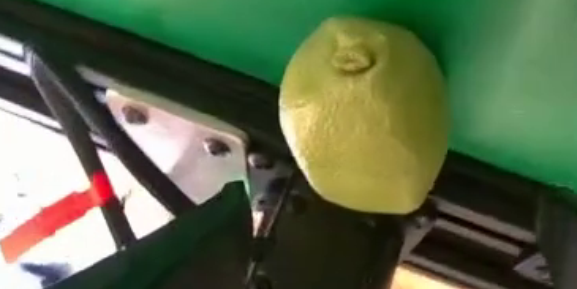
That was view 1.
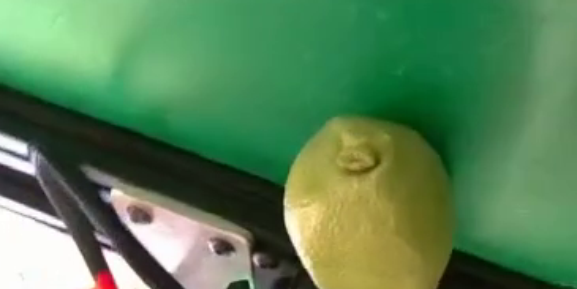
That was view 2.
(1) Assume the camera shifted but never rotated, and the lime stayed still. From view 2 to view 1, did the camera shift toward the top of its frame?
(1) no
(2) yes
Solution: (1)
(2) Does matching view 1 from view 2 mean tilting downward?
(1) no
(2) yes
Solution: (2)
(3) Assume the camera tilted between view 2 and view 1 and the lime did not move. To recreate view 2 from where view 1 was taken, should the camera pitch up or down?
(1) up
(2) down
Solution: (1)
